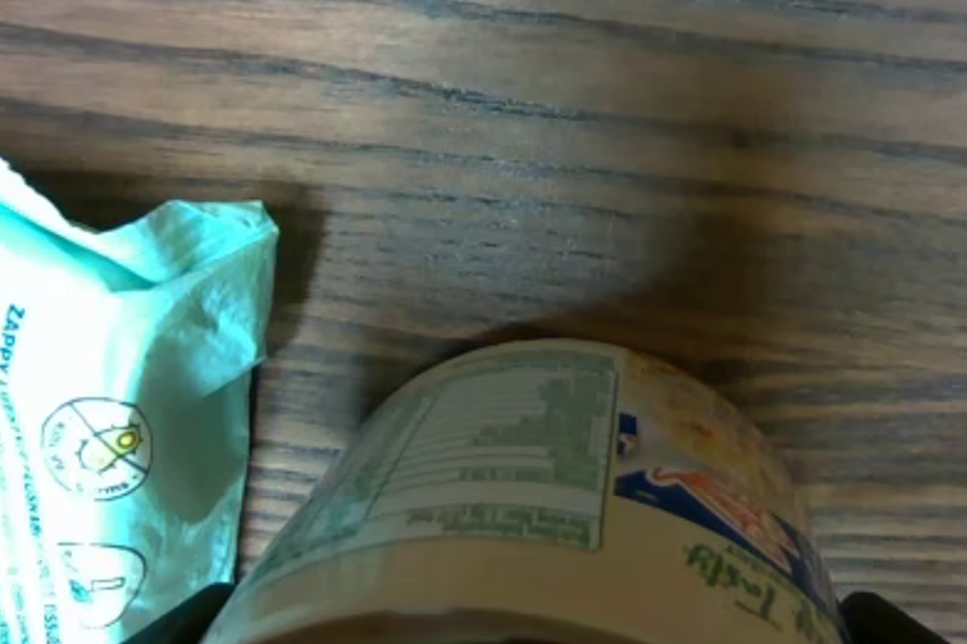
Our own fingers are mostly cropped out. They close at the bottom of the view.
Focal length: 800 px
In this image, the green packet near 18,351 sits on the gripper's left.
